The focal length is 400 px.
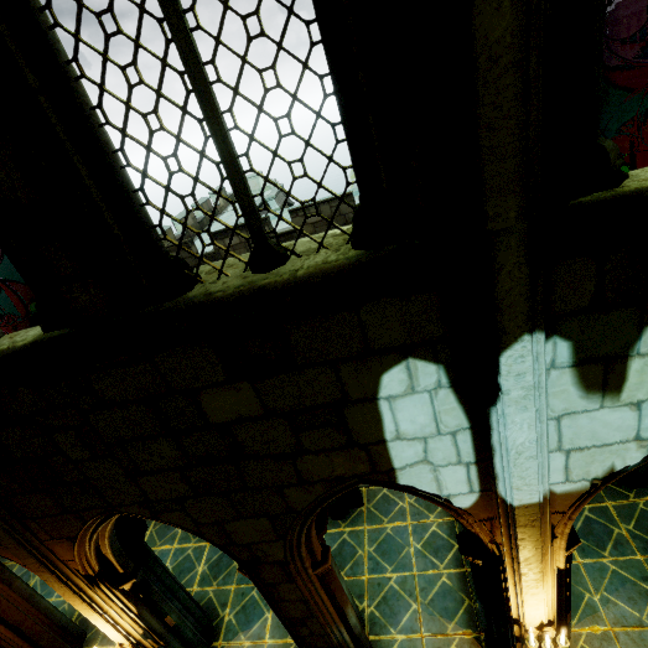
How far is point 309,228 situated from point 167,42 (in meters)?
14.2

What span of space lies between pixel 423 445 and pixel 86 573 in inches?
201

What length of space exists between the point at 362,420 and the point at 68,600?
209 inches

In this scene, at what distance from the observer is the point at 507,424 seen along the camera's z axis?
3270 millimetres

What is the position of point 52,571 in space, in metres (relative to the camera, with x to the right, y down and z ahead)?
(-3.59, 3.28, 5.19)

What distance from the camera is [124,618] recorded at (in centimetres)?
598

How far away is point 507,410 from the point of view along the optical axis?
320 centimetres

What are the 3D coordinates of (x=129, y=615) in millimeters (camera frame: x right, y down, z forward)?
(-2989, 4476, 6038)

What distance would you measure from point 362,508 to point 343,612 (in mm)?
3299

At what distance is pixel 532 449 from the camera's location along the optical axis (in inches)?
133

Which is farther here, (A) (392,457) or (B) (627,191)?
(A) (392,457)

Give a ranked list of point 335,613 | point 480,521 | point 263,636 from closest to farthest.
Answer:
point 480,521 → point 335,613 → point 263,636

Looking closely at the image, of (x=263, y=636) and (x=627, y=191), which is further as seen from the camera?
(x=263, y=636)

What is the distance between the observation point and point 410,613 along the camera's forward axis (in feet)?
23.1

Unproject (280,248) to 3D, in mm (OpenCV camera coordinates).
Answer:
(-341, -591, 3104)

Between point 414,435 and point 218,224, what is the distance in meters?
27.0

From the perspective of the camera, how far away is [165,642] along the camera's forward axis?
6.54 m

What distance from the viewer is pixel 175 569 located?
9.10 m

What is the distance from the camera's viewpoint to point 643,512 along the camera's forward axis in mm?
7383

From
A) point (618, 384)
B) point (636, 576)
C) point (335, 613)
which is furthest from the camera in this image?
point (636, 576)

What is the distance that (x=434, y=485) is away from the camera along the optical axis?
12.9 feet

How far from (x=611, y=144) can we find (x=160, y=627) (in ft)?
27.6

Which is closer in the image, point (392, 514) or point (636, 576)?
point (636, 576)
